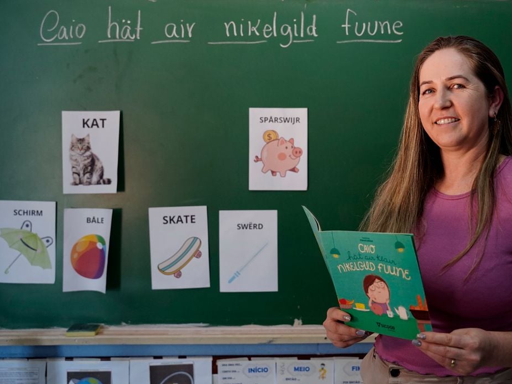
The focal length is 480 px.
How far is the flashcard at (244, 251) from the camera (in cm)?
172.4
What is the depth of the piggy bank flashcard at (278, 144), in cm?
172.3
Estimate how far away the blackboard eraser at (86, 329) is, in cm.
167.6
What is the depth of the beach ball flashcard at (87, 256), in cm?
170.8
